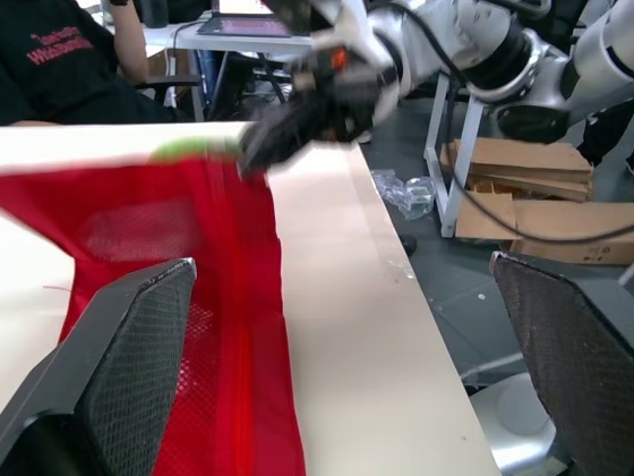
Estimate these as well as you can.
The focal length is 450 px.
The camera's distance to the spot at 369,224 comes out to 46 cm.
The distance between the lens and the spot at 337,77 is 29 cm.
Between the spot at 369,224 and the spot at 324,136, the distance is 17 cm.
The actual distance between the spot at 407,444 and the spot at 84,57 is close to 98 cm.
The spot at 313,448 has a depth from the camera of 27 cm.
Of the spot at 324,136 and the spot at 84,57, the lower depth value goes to the spot at 324,136.
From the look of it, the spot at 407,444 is 28 cm from the camera.
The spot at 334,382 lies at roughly 31 cm from the camera.
